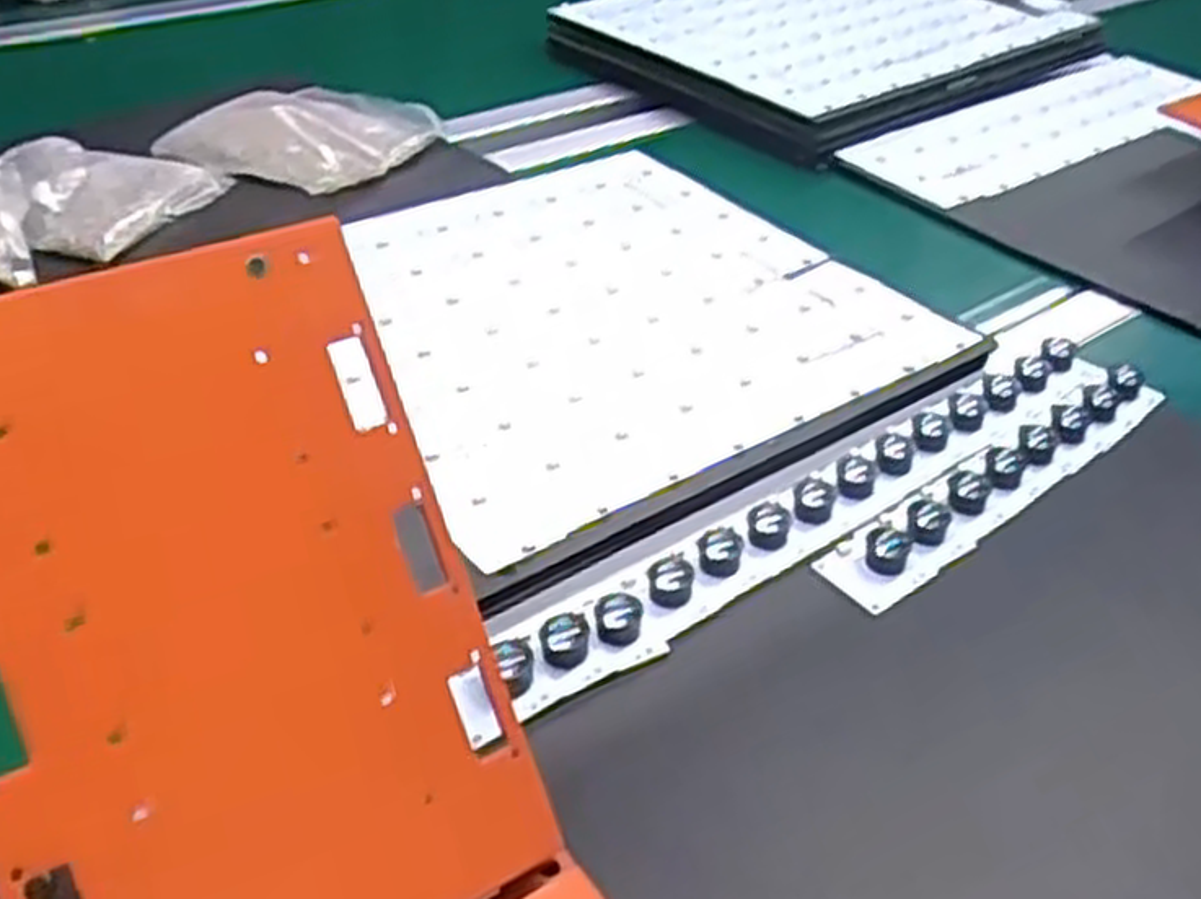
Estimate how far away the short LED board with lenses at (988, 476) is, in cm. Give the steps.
Edges: (838, 590), (1136, 372)
Real span ≈ 20.3 cm
Apparent span = √((1136 - 838)² + (590 - 372)²) = 369 px
Focal length ≈ 1240 px
Depth = focal length · real span / apparent span = 1240 · 20.3 / 369 = 68.2 cm
